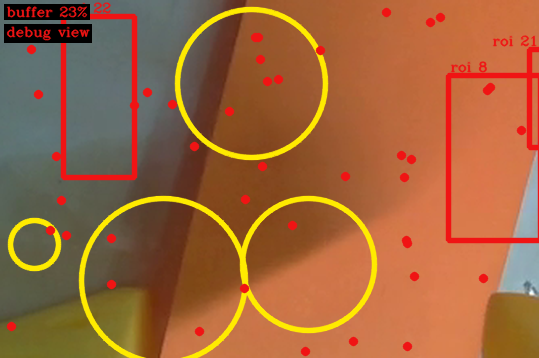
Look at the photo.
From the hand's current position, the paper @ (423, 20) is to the right.
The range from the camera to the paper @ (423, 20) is 11.8 centimetres.
